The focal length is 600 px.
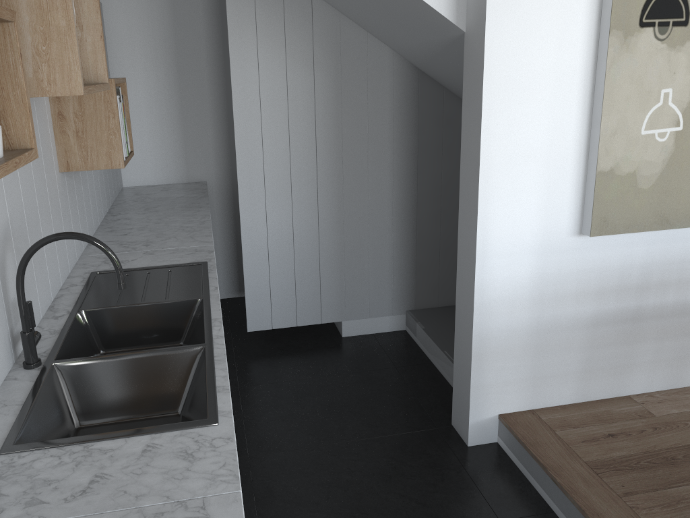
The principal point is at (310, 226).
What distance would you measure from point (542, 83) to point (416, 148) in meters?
1.27

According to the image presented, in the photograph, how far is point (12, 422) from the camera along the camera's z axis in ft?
4.42

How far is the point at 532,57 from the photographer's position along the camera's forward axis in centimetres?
224

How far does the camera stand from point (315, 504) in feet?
7.60

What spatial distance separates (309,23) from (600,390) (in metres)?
2.32

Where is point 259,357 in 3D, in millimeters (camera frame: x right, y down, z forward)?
(-302, 767, 3514)

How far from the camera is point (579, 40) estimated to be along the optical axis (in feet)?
7.40

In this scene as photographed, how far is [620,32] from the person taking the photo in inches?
87.1

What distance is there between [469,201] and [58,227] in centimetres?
160

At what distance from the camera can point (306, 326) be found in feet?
12.8

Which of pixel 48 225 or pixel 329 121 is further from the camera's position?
pixel 329 121

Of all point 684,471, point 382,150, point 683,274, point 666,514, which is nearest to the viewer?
point 666,514

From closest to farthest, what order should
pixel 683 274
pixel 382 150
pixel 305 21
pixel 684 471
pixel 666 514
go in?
pixel 666 514, pixel 684 471, pixel 683 274, pixel 305 21, pixel 382 150

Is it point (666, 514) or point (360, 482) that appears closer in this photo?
point (666, 514)

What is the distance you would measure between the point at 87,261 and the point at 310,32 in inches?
66.4

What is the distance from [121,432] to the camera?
1.29 m

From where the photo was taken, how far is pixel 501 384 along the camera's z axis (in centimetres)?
258

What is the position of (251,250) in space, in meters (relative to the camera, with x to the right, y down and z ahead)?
(-0.34, 0.14, 3.48)

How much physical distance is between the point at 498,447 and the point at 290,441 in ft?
3.03

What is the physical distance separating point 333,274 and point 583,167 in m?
1.64

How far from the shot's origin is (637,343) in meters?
2.66

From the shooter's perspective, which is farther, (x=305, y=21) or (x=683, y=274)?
(x=305, y=21)

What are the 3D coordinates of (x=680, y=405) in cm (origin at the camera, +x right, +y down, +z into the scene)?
(164, 79, 263)
